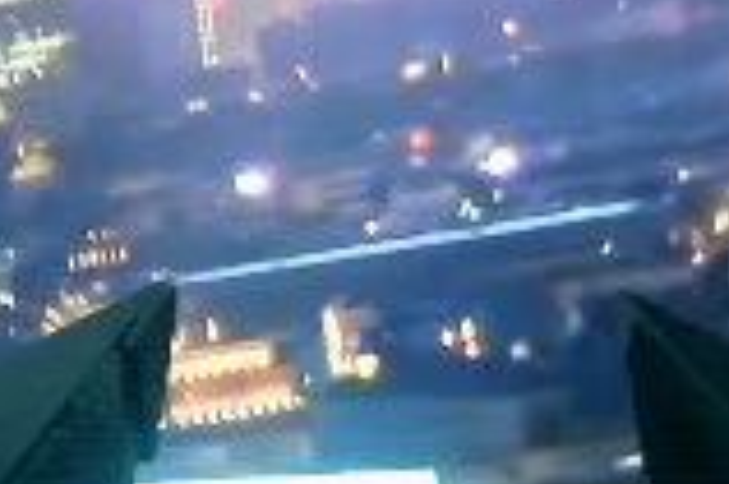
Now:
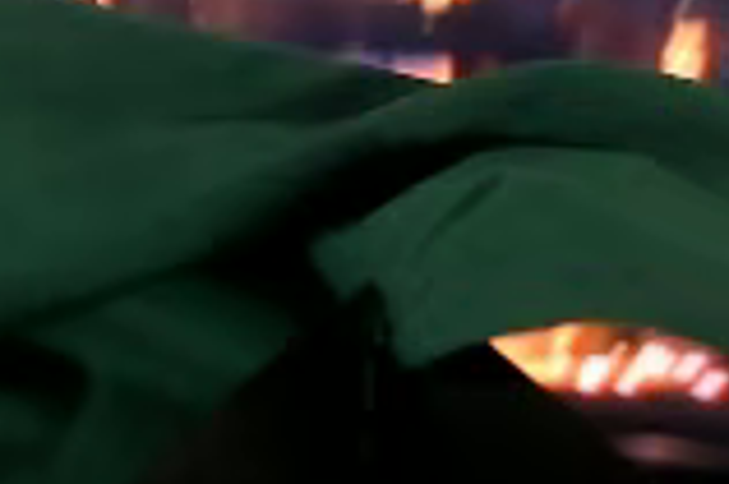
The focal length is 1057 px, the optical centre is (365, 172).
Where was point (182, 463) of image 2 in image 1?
on the gripper
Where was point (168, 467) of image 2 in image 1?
on the gripper
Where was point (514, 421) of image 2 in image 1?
on the gripper
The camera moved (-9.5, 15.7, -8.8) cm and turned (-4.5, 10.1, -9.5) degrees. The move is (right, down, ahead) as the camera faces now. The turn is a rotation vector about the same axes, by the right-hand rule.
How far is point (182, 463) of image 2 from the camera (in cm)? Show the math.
Match in image 1: it moves with the camera, so can't triangulate
Depth by eye ≈ 10.5 cm
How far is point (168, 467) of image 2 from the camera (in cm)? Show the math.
Match in image 1: it moves with the camera, so can't triangulate
Depth by eye ≈ 10.5 cm
